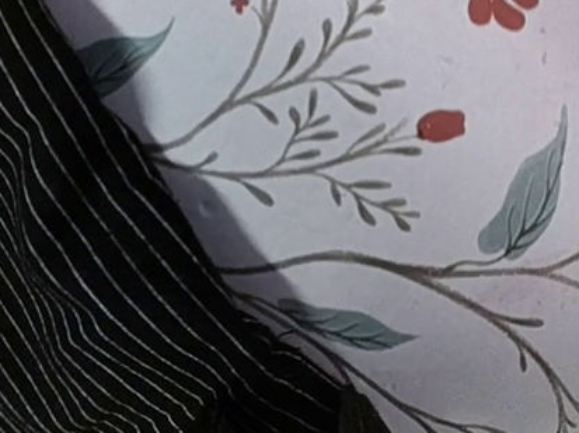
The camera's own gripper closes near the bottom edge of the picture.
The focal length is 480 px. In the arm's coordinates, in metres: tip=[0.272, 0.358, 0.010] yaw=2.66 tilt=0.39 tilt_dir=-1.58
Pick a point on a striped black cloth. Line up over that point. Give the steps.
Striped black cloth: pixel (39, 328)
Spot straight below the gripper: (290, 405)
Gap right in the image ≈ -0.066 m
Gap up in the image ≈ 0.012 m
Image right, in the arm's axes = (cos(yaw), sin(yaw)) = (cos(2.66), sin(2.66)) = (-0.886, 0.463)
Image up, in the arm's axes = (-sin(yaw), cos(yaw)) = (-0.463, -0.886)
Move = gap right × image right + gap up × image up = -0.066 × (-0.886, 0.463) + 0.012 × (-0.463, -0.886) = (0.053, -0.041) m
Target = tip + move = (0.272, 0.358) + (0.053, -0.041) = (0.325, 0.317) m
Length of the move = √(0.053² + (-0.041)²) = 0.067 m
Lined up before the move (within 0.02 m)? 0.067 ≥ 0.02, so no
